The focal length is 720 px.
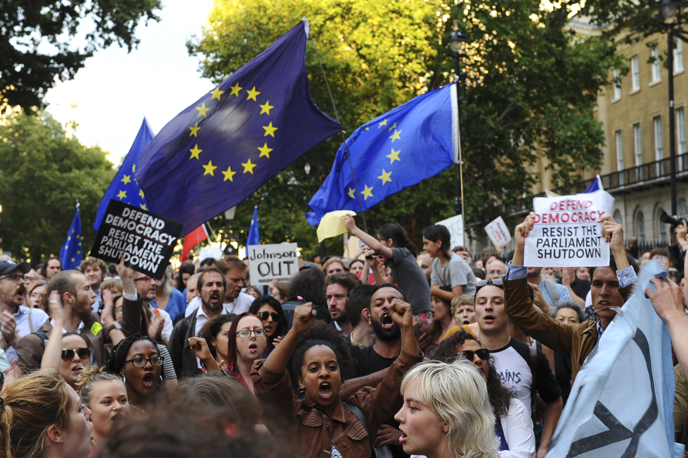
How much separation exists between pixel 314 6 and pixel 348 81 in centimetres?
314

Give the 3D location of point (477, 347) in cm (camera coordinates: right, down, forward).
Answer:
(79, 70, 427)

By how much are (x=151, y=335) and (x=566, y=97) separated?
90.2 ft

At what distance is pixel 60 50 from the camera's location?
15.8 metres

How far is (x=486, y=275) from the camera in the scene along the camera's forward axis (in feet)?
29.3

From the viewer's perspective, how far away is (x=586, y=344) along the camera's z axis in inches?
169

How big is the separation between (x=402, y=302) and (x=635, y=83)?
42.9 metres

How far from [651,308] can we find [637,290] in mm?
106

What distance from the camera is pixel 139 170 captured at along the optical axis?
25.2ft

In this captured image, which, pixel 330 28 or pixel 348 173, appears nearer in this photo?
pixel 348 173

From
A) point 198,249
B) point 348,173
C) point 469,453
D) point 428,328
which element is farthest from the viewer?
point 198,249

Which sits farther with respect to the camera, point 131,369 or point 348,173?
point 348,173

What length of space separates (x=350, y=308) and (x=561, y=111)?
27147 millimetres

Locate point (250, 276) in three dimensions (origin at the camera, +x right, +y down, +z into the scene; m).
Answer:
(-1.16, 0.59, 8.95)

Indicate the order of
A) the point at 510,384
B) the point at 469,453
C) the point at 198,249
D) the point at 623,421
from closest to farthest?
the point at 623,421, the point at 469,453, the point at 510,384, the point at 198,249

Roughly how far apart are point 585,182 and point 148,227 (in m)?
42.5

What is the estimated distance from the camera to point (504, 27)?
2888 cm

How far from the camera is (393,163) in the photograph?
31.5 feet

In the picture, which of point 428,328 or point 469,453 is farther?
point 428,328

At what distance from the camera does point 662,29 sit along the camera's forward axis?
15.9 meters

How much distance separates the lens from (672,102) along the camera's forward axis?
19.3 metres

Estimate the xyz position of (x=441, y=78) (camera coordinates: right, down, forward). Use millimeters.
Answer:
(3984, -6158, 29609)

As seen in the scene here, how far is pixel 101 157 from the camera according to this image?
54.7 meters
